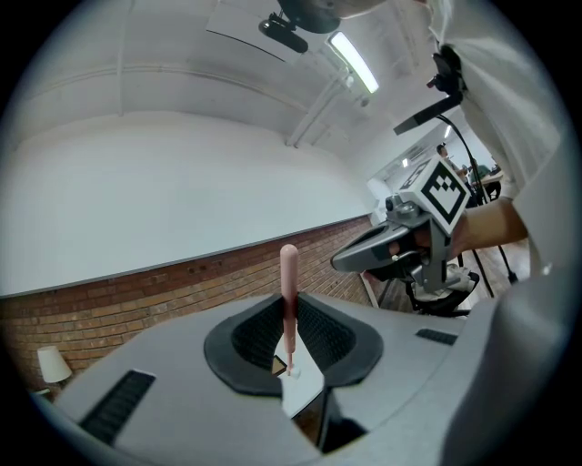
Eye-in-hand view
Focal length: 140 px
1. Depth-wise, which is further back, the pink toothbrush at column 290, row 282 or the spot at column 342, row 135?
the spot at column 342, row 135
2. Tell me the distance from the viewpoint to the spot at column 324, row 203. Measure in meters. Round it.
1.65 m
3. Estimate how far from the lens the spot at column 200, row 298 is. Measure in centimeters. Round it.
69 cm
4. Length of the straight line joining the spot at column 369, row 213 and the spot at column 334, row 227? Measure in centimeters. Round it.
138 cm
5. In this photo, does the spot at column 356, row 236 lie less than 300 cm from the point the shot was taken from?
yes
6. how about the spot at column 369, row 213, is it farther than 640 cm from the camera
no
